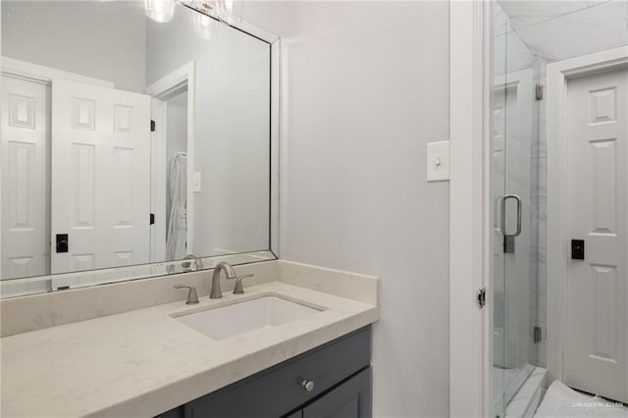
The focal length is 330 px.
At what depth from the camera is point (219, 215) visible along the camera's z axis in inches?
55.5

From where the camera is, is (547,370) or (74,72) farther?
(547,370)

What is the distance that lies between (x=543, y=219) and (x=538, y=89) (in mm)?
809

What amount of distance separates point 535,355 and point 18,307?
2499 millimetres

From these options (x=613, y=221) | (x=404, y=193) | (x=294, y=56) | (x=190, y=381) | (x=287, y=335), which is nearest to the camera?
(x=190, y=381)

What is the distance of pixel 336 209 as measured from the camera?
132 cm

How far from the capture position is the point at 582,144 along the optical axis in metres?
2.04

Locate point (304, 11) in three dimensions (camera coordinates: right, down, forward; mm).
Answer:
(-41, -861, 1455)

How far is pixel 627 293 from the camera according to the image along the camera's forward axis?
75.9 inches

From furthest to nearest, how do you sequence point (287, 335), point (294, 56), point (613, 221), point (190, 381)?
point (613, 221)
point (294, 56)
point (287, 335)
point (190, 381)

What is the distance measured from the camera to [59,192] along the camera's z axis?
980 millimetres

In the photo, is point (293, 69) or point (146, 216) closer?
point (146, 216)

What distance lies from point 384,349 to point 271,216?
75cm

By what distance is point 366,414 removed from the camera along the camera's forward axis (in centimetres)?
116

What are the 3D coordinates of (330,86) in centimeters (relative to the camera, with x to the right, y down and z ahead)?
(7, -49, 134)

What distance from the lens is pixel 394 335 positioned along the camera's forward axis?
44.8 inches

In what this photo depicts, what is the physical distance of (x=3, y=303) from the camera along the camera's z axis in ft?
2.85

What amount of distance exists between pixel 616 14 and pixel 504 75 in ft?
3.78

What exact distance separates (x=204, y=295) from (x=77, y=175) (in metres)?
0.59

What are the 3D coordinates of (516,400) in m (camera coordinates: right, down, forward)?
(0.95, 0.90, 1.57)

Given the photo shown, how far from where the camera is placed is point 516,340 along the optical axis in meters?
1.64

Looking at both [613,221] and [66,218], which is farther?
[613,221]

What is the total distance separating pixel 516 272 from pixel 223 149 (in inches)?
58.9
